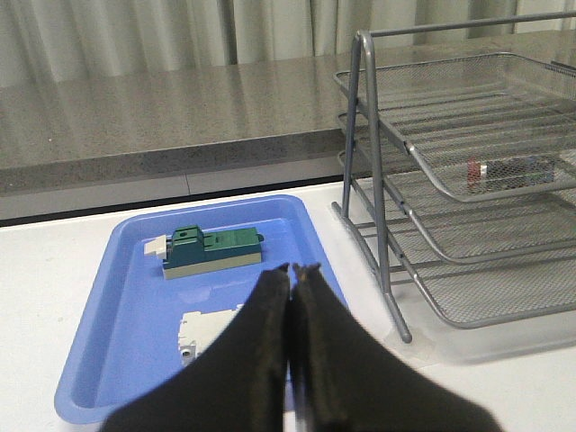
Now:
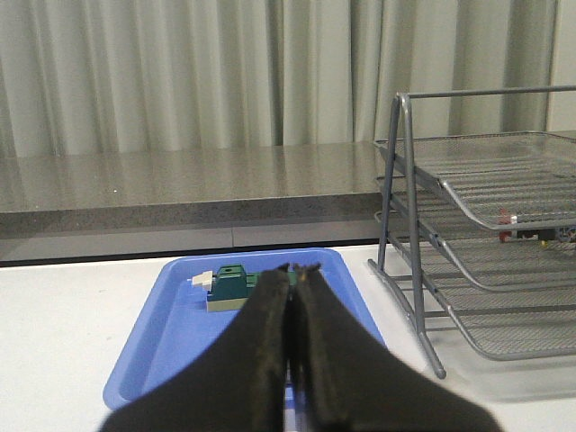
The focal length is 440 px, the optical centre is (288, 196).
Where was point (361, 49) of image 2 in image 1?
out of view
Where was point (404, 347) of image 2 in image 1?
[369, 307]
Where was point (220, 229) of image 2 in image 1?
[172, 177]
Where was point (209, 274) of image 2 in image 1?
[162, 239]
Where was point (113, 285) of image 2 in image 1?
[61, 252]
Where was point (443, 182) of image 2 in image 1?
[409, 147]
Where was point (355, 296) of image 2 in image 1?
[318, 254]
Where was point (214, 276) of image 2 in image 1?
[168, 241]
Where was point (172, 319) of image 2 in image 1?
[127, 291]
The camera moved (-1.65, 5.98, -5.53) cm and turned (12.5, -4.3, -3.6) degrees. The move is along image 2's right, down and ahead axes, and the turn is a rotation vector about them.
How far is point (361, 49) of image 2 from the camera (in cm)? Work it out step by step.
In image 1: out of view, so can't triangulate
Depth by eye: about 122.6 cm
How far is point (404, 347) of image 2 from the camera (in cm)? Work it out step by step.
In image 1: (369, 307)
Lens distortion: small
Without the rotation = (369, 307) rotated by (-12.5, 4.3, 3.6) degrees = (401, 427)
Disparity in y = 427 - 347 = 80 px
Pixels from centre = 427 - 196 = 231 px
Depth = (focal length * move down - pixels from centre * move ahead) / disparity = (440 * 5.98 - 231 * (-5.53)) / 80 = (2631.2 - (-1277.43)) / 80 = 3908.63 / 80 = 48.9 cm
